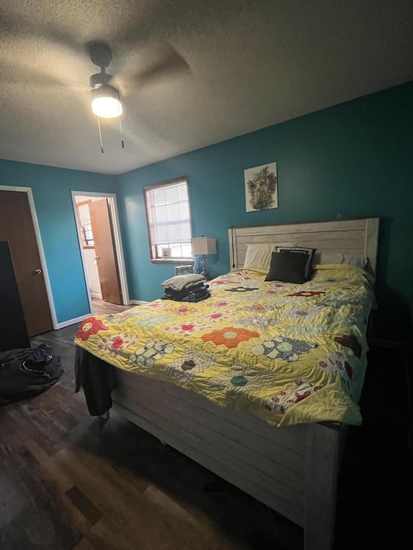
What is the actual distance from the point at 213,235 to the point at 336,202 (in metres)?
1.66

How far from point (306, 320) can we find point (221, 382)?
75 cm

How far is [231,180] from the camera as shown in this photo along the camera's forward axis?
3519 millimetres

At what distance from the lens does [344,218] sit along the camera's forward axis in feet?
9.14

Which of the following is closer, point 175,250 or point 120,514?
point 120,514

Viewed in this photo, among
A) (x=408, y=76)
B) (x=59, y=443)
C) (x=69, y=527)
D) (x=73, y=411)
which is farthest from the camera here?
(x=408, y=76)

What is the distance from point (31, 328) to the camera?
354 centimetres

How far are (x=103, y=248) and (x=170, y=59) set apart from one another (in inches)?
149

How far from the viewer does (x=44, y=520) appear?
113 cm

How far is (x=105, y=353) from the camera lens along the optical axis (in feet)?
4.87

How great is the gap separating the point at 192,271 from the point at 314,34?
288cm

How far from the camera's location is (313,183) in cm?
297

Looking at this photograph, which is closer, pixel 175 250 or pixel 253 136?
pixel 253 136

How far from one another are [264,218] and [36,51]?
2.66 metres

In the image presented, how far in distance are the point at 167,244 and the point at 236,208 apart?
1.47 m

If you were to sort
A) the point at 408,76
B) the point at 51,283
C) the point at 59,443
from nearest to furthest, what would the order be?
the point at 59,443, the point at 408,76, the point at 51,283

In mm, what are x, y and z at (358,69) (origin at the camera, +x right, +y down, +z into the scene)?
(1192, -1621, 2078)

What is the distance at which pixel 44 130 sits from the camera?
2.57m

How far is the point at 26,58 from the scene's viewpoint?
1.58m

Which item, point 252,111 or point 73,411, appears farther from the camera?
point 252,111

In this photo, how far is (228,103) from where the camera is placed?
7.97ft

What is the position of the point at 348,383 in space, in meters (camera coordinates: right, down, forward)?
(0.57, 0.44, 1.00)

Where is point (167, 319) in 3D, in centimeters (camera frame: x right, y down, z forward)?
(-27, 31, 167)
